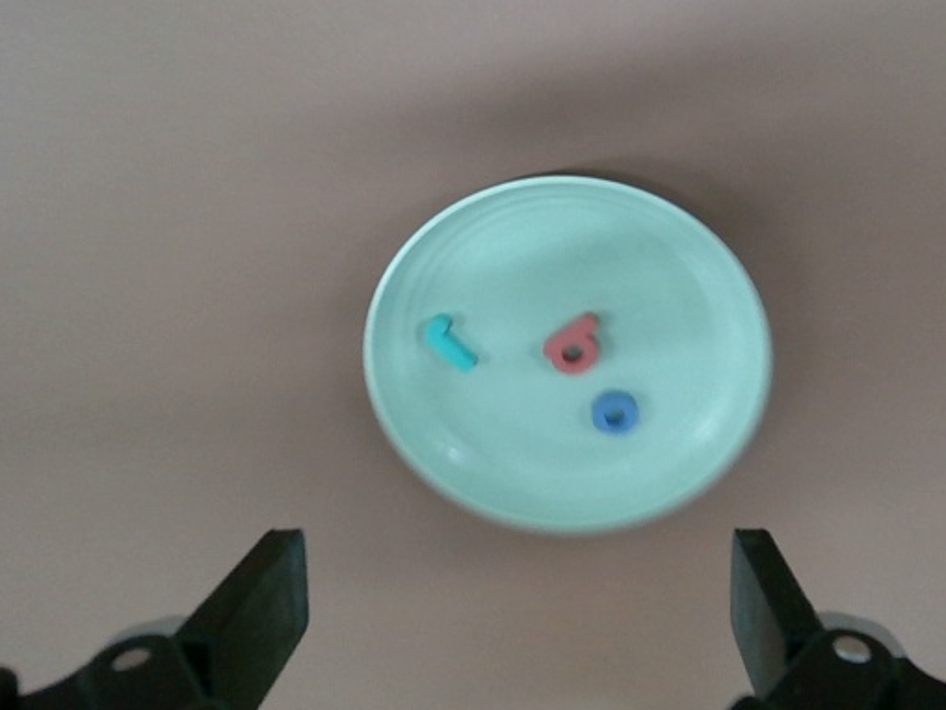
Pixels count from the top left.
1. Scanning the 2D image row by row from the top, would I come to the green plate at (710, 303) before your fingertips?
Yes.
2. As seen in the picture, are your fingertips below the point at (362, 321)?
Yes.
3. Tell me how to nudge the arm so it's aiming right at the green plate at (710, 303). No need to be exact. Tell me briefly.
8 cm right and 3 cm up, then it's aligned.
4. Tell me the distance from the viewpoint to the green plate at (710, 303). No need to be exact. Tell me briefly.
Maybe 35 cm.
